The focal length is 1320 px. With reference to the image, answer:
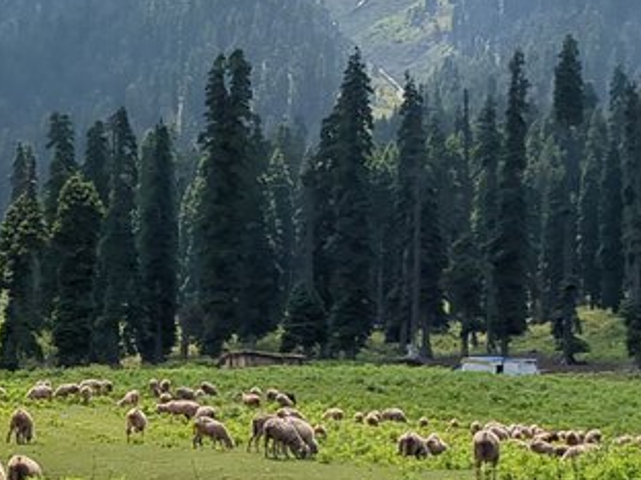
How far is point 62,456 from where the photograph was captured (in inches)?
1422

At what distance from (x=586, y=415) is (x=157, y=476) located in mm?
25843

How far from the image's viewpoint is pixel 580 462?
109 ft

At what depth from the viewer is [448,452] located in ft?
129

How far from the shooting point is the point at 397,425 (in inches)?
1949

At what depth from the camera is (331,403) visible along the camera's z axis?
57339 mm

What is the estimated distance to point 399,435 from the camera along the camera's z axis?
43883mm

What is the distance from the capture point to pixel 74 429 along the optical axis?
139 ft

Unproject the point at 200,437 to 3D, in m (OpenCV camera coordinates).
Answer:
(-3.74, 6.20, 41.03)

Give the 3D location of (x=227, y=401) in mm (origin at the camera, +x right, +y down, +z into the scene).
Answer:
(-3913, 6758, 55187)

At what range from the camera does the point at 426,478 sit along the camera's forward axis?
32814mm

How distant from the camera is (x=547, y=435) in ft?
148

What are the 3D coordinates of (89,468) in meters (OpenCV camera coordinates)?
(-6.13, 6.11, 34.55)
